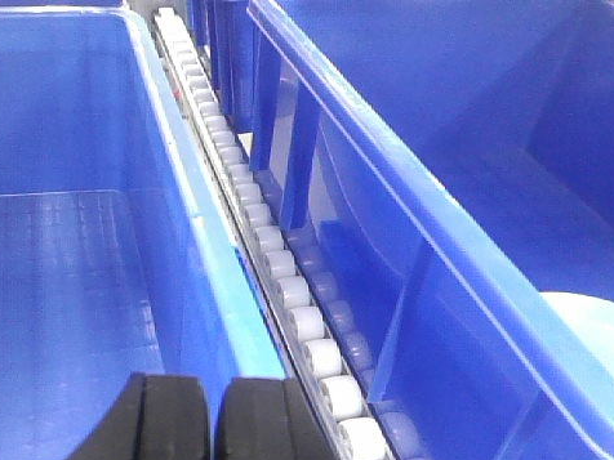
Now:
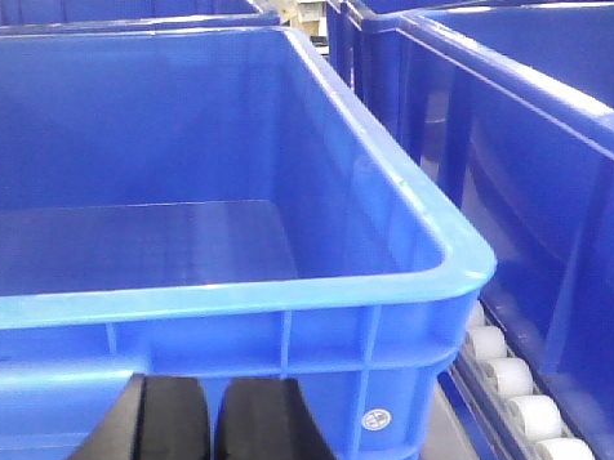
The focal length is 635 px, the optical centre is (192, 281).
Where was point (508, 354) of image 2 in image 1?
[343, 370]
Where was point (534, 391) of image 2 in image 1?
[363, 413]
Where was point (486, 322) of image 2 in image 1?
[324, 330]
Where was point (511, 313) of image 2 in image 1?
[346, 325]
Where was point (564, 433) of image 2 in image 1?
[387, 458]
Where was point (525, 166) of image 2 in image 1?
[361, 205]
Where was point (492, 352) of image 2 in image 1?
[327, 368]
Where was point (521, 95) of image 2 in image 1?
[359, 139]
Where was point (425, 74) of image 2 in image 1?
[273, 67]
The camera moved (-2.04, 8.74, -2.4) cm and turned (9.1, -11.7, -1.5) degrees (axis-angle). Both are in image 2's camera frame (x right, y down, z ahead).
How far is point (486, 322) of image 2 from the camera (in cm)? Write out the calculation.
In image 1: (324, 330)
Lens distortion: small
Without the rotation = (324, 330) rotated by (-9.1, 11.7, 1.5) degrees = (470, 447)
Shift in y = 447 - 322 = 125 px
Pixels from centre = 447 - 281 = 166 px
Depth = (focal length × move down - pixels from centre × move ahead) / shift = (635 × 8.74 - 166 × (-2.4)) / 125 = (5549.9 - (-398.4)) / 125 = 5948.3 / 125 = 47.6 cm
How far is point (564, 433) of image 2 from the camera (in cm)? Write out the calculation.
In image 1: (387, 458)
Lens distortion: small
Without the rotation = (387, 458) rotated by (-9.1, 11.7, 1.5) degrees = (552, 604)
Shift in y = 604 - 433 = 171 px
Pixels from centre = 604 - 281 = 323 px
Depth = (focal length × move down - pixels from centre × move ahead) / shift = (635 × 8.74 - 323 × (-2.4)) / 171 = (5549.9 - (-775.2)) / 171 = 6325.1 / 171 = 37.0 cm
